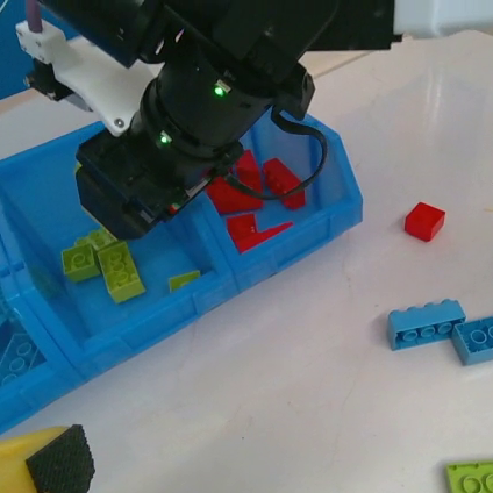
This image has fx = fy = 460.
- Starting a slow upward pan at the bottom of the picture, which would a viewer see before the other: the red brick at pixel (424, 220) or the loose blue bricks at pixel (462, 333)?
- The loose blue bricks
- Suppose the photo fades out column by column, beginning on the left. Is the loose blue bricks at pixel (462, 333) gone before the middle of the picture?
- No
